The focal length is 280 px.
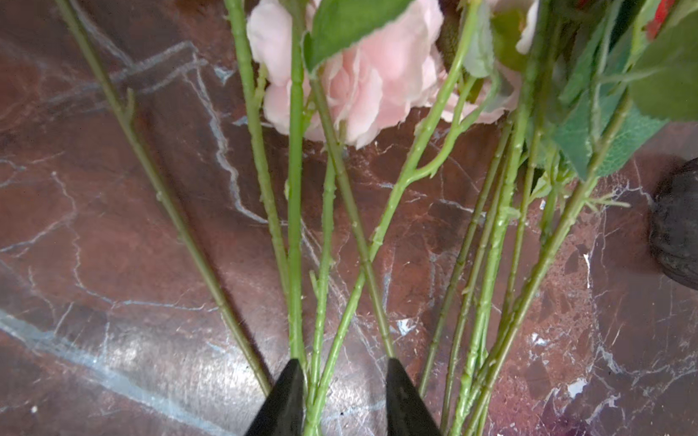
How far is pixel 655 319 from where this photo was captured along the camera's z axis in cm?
25.5

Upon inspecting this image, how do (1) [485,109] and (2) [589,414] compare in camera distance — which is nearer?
(1) [485,109]

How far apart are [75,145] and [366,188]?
0.13 m

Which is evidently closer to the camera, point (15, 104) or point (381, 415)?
point (15, 104)

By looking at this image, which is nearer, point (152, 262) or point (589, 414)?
point (152, 262)

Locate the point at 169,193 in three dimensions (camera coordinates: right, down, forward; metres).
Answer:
(-0.078, -0.010, 0.123)

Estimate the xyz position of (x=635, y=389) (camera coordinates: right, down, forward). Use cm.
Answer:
(25.5, 14.2, 26.0)

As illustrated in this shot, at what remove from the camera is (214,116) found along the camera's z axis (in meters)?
0.12

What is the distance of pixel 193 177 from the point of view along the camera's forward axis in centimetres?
12.5

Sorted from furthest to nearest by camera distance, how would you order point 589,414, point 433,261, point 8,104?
point 589,414 → point 433,261 → point 8,104

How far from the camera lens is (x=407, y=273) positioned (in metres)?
0.17

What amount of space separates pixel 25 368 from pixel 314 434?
12.6cm

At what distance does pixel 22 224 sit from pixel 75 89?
2.11 inches

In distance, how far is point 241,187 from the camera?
131 mm

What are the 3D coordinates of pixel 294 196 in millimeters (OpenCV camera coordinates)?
(-22, -8, 114)

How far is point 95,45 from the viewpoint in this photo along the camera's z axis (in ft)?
0.35

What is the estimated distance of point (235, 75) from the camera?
12.4cm

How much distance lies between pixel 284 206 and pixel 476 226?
11.5cm

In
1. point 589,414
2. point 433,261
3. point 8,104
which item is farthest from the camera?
point 589,414

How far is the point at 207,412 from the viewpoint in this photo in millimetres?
141

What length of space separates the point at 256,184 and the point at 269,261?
36mm

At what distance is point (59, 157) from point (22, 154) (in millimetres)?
11

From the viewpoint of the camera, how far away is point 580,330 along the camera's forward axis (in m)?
0.23
